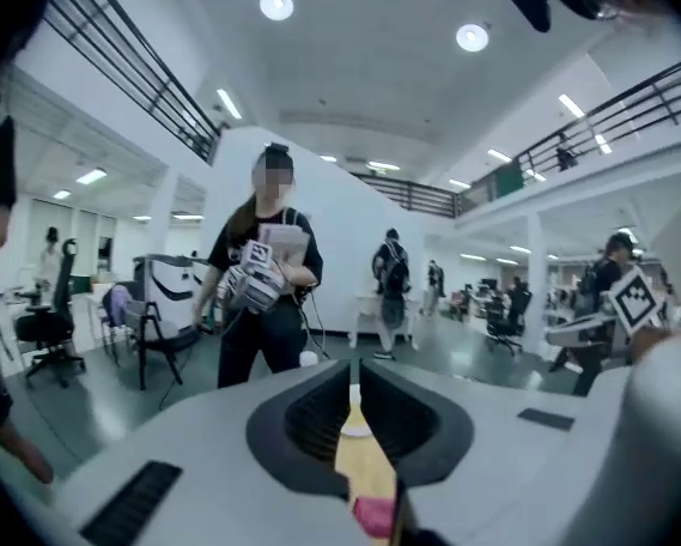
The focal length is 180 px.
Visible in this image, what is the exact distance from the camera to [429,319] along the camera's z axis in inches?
183.43

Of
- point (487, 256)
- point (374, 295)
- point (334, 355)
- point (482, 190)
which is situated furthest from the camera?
point (487, 256)

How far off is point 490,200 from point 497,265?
2.605m

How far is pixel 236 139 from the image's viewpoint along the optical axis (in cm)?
268.1

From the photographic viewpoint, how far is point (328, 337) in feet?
9.344

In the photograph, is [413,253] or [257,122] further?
[257,122]

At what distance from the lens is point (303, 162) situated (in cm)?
275.0

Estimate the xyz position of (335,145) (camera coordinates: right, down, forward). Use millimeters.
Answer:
(-215, -4227, 5237)

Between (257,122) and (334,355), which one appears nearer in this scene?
(334,355)

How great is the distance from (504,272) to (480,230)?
2.199 meters

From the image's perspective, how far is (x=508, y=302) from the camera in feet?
7.795

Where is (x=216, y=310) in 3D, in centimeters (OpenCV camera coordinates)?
(-176.6, 53.0, 227.5)

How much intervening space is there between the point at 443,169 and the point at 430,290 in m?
4.046

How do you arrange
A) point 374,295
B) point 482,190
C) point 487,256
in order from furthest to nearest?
point 487,256 > point 482,190 > point 374,295

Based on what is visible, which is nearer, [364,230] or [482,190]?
[364,230]

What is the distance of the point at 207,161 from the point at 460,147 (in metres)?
6.407

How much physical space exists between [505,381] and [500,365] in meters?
0.484

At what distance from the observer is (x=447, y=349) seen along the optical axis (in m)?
2.540

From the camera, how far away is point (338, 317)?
2.851m

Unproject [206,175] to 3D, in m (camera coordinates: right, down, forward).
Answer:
(-2.459, -1.754, 2.647)

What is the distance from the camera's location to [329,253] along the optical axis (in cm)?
280.1

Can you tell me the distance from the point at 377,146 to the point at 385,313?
218.31 inches

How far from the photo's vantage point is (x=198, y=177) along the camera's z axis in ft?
8.138
